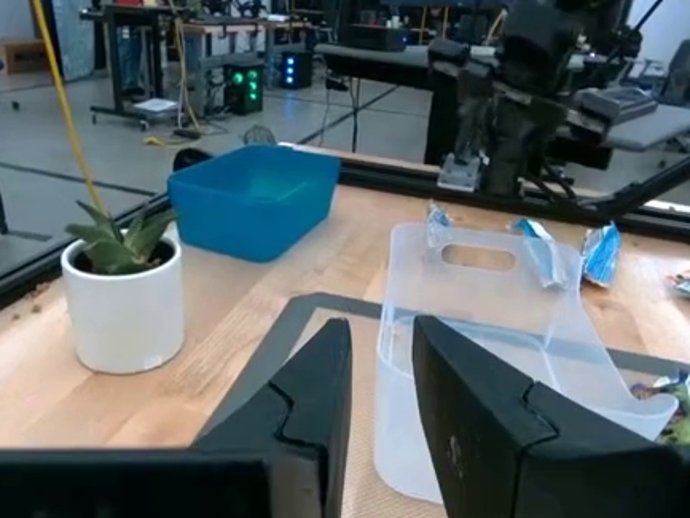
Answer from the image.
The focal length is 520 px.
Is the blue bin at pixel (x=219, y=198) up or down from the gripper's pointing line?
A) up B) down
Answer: B) down
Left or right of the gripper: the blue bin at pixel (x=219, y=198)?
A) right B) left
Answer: B) left
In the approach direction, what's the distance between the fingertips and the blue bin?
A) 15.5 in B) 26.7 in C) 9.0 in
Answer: A) 15.5 in
